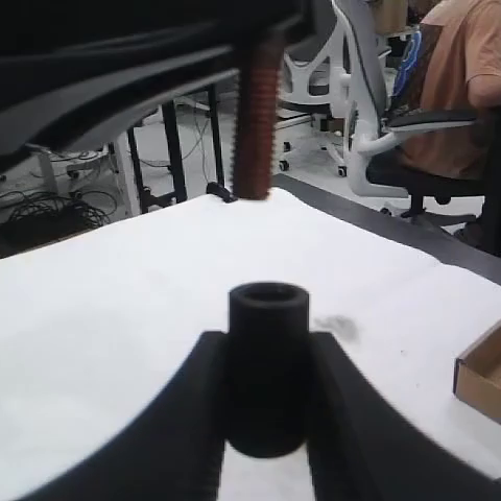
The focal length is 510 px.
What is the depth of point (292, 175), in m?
3.014
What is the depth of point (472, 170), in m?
1.620
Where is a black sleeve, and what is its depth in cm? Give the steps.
Position in the image: (267, 311)
Edges: (268, 282), (268, 457)
Size in pixels = 457 − 282 = 175 px
True size ≈ 3.7 cm
Distance = focal length × true size ÷ size in pixels = 510 × 3.7 ÷ 175 = 10.8 cm
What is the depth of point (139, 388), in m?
0.486
